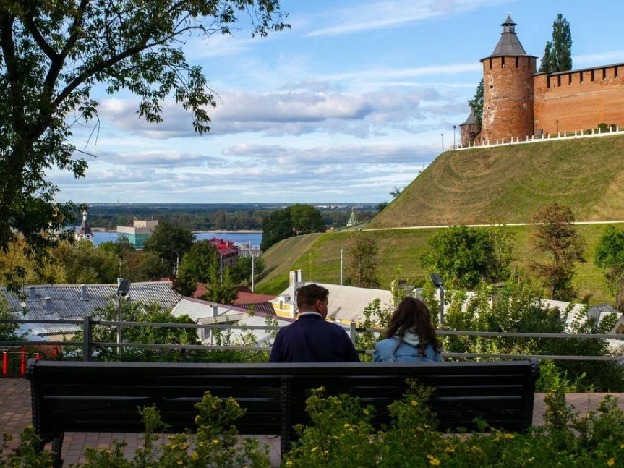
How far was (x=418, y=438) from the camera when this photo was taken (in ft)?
12.3

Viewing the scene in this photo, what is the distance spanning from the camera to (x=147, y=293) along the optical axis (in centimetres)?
4943

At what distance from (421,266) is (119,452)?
58.7 metres

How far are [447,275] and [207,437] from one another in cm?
4975

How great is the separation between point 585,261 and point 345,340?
5139 centimetres

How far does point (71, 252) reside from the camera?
53.6 m

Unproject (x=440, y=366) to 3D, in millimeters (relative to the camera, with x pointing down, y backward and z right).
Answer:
(684, -4322, 666)

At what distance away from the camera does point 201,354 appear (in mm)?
9848

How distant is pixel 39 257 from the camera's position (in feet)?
36.3

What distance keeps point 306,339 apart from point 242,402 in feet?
2.09

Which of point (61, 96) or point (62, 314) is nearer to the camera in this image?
point (61, 96)

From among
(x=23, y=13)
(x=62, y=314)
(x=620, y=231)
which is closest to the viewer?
(x=23, y=13)

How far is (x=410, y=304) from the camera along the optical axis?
4.88m

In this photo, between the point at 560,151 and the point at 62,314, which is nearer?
the point at 62,314

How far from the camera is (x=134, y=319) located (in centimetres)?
1297

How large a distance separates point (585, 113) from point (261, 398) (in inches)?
3166

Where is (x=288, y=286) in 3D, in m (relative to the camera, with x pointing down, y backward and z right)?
(4.28, -68.57, -1.90)

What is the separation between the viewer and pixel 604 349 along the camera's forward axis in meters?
15.2

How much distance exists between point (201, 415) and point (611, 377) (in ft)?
31.5

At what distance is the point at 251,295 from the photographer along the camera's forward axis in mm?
62339

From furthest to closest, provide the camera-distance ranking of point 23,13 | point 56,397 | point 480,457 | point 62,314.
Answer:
point 62,314 > point 23,13 > point 56,397 > point 480,457

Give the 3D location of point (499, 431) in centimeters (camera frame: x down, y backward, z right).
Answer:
(94, -400, 90)

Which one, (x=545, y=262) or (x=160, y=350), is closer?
(x=160, y=350)
